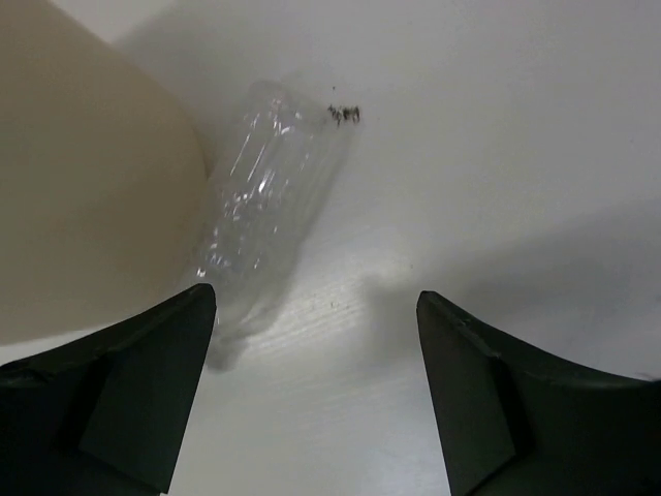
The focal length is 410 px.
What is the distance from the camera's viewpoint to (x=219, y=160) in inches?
12.52

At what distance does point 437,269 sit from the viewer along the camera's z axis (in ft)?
0.883

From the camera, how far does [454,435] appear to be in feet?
0.336

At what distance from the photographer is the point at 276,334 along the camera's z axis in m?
0.298

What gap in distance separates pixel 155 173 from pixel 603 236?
0.902ft

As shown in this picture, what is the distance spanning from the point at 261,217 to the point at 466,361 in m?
0.235

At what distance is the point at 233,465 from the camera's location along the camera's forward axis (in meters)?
0.299

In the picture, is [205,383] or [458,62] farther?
[205,383]

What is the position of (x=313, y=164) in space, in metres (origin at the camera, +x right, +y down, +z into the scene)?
(-0.013, -0.064, 0.299)

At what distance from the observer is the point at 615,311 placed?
0.238 m

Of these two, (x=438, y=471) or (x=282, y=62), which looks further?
(x=282, y=62)

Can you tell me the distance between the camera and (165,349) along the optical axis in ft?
0.354

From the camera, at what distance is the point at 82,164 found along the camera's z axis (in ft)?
0.633

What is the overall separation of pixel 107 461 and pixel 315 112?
26.7 cm

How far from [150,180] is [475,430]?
0.225 m

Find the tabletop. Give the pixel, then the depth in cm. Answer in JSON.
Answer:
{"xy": [496, 156], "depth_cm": 26.4}

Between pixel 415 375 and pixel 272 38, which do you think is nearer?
pixel 415 375

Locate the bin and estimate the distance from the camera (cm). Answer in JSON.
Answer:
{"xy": [83, 176], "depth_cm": 19.5}

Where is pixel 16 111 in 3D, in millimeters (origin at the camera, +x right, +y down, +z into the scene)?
(-125, -56, 160)
